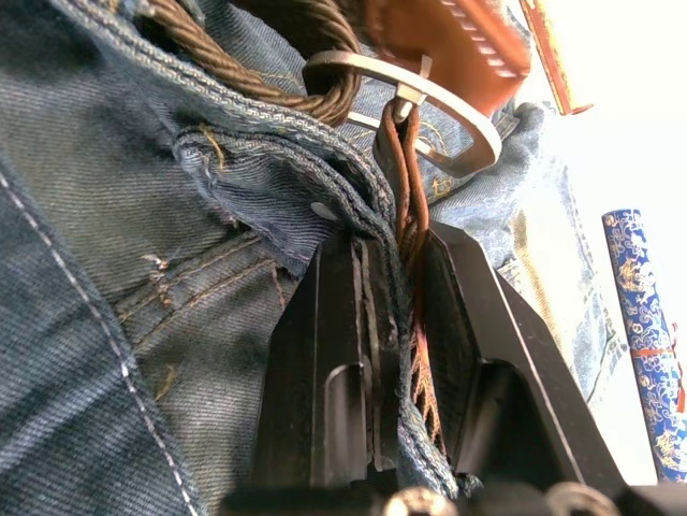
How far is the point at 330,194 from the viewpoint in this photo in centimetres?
8.4

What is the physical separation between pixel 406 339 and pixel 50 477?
0.070m

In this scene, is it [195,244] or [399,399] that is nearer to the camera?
[399,399]

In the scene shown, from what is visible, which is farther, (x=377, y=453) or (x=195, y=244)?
(x=195, y=244)

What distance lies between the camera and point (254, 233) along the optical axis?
0.380ft

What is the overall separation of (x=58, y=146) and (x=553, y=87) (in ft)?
1.806

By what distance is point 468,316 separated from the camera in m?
0.065

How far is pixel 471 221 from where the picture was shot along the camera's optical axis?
226 millimetres

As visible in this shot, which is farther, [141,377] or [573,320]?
[573,320]

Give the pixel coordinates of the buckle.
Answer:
[429,109]

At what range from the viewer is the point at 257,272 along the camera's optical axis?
11.5 cm

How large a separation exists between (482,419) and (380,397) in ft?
0.060

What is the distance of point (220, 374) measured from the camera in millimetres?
100

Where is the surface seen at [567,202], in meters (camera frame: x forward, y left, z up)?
(0.429, -0.227, 0.052)

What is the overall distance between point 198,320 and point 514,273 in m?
0.235

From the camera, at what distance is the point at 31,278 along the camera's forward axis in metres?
0.081

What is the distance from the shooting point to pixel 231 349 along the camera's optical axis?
104 millimetres

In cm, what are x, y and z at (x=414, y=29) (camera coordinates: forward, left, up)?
(9.0, -1.5, 4.8)
